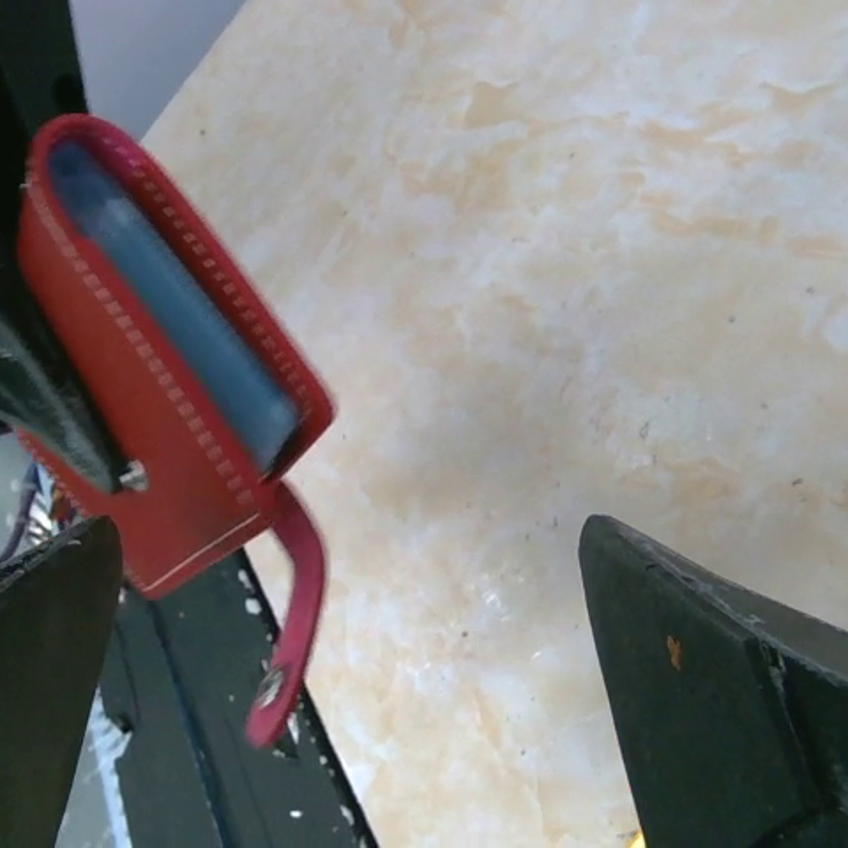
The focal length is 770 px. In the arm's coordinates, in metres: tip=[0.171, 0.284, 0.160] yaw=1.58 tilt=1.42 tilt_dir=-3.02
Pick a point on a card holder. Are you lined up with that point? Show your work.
Card holder: pixel (207, 389)
Where the gripper would land if it went straight down: (351, 534)
Offset right in the picture ≈ -0.003 m
Offset up in the picture ≈ 0.016 m
Picture right, in the arm's axes = (cos(yaw), sin(yaw)) = (cos(1.58), sin(1.58)) = (-0.009, 1.000)
Picture up, in the arm's axes = (-sin(yaw), cos(yaw)) = (-1.000, -0.009)
Move = offset right · picture right + offset up · picture up = -0.003 · (-0.009, 1.000) + 0.016 · (-1.000, -0.009) = (-0.016, -0.003) m
Goal = tip + move = (0.171, 0.284) + (-0.016, -0.003) = (0.155, 0.281) m
Length of the move = √((-0.016)² + (-0.003)²) = 0.016 m
Lined up (within 0.02 m)? 0.016 < 0.02, so yes
